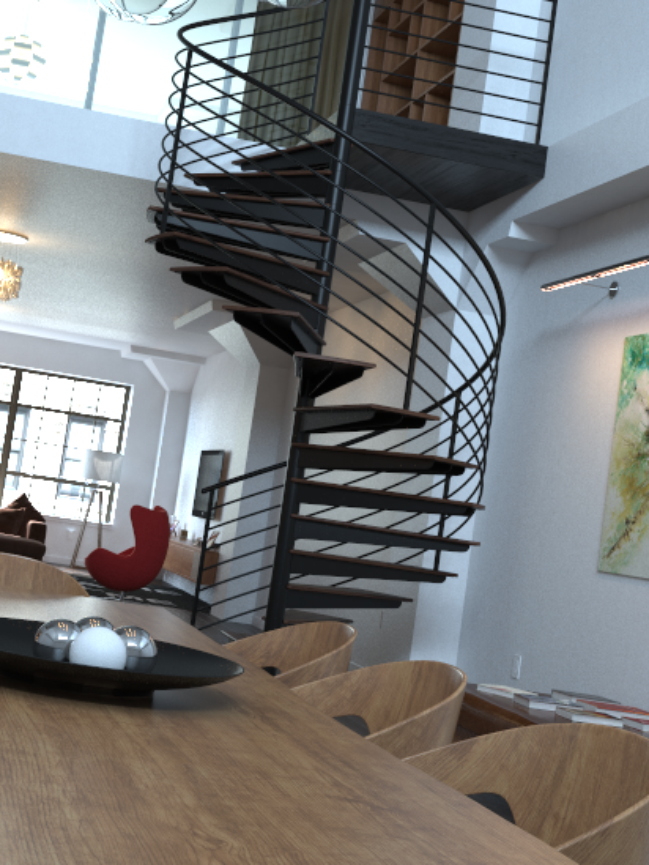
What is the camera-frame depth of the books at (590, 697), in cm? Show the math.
Opposite edges: (551, 693), (619, 702)
Physical size across the line of sight ≈ 31.8 cm
Apparent size = √((619 − 551)² + (702 − 693)²) = 69 px
Focal length ≈ 1400 px
Distance from the camera = focal length × physical size ÷ apparent size = 1400 × 31.8 ÷ 69 = 645.2 cm
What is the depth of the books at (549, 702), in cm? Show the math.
Opposite edges: (515, 701), (585, 705)
Physical size across the line of sight ≈ 30.5 cm
Apparent size = √((585 − 515)² + (705 − 701)²) = 70 px
Distance from the camera = focal length × physical size ÷ apparent size = 1400 × 30.5 ÷ 70 = 610.0 cm
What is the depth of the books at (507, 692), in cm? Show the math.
Opposite edges: (476, 687), (538, 697)
Physical size across the line of sight ≈ 28.4 cm
Apparent size = √((538 − 476)² + (697 − 687)²) = 63 px
Distance from the camera = focal length × physical size ÷ apparent size = 1400 × 28.4 ÷ 63 = 631.1 cm
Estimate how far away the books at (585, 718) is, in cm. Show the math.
Opposite edges: (555, 712), (622, 721)
Physical size across the line of sight ≈ 27.6 cm
Apparent size = √((622 − 555)² + (721 − 712)²) = 68 px
Distance from the camera = focal length × physical size ÷ apparent size = 1400 × 27.6 ÷ 68 = 568.2 cm
